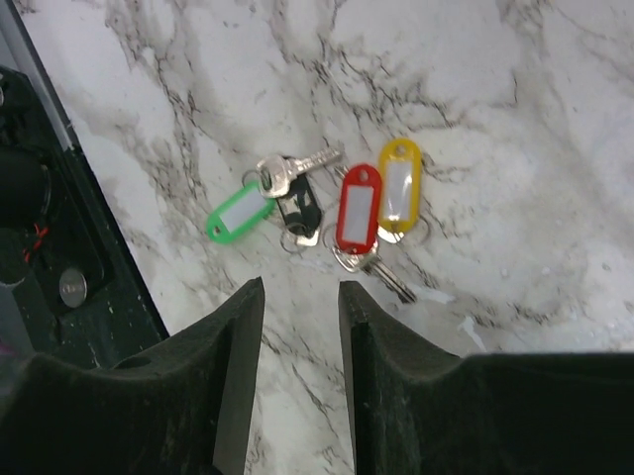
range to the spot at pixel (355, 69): 21.3 cm
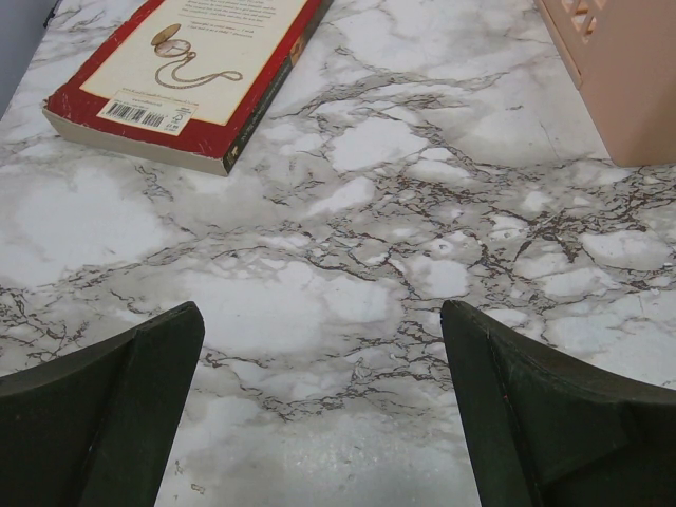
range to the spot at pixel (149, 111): 26.2 cm
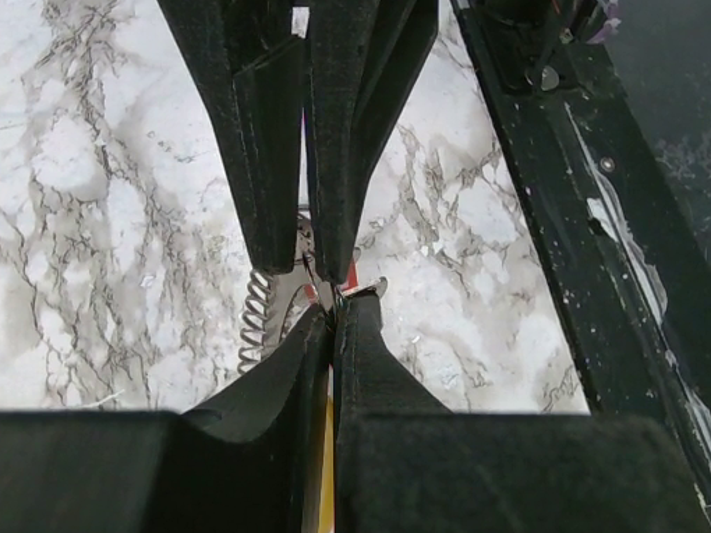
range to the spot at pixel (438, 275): 38.5 cm
